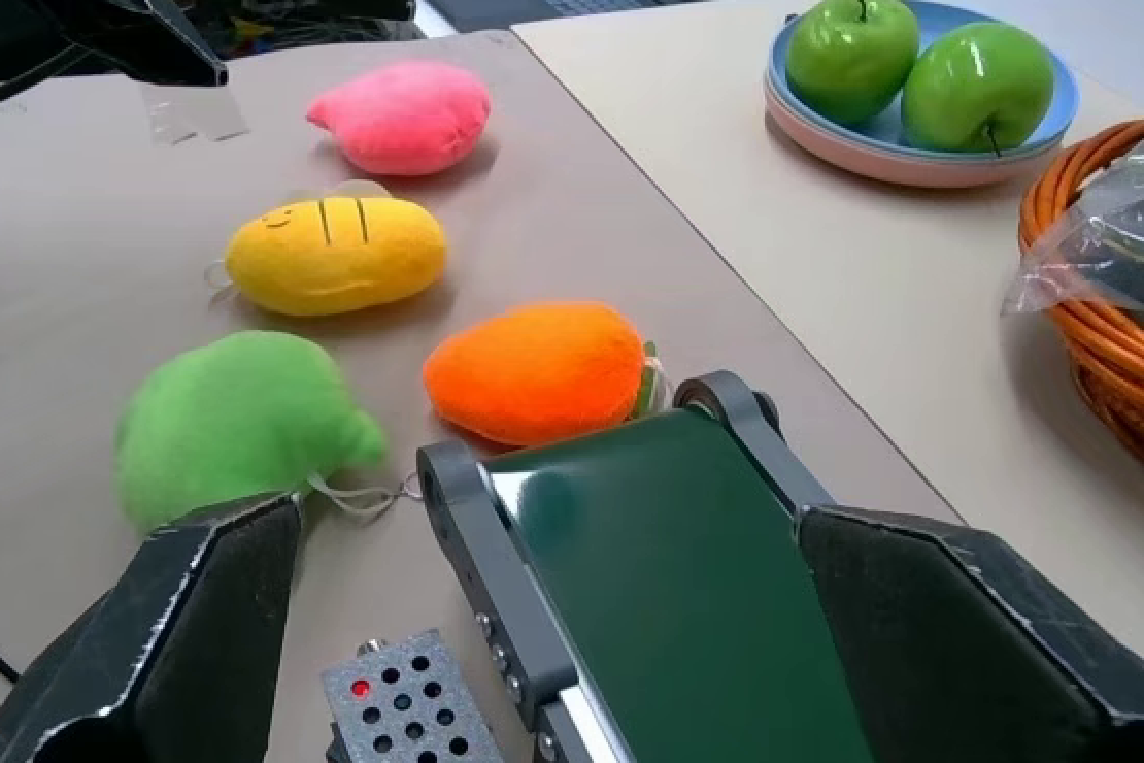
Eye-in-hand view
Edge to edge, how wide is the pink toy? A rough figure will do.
The width across the pink toy works out to 10 centimetres.
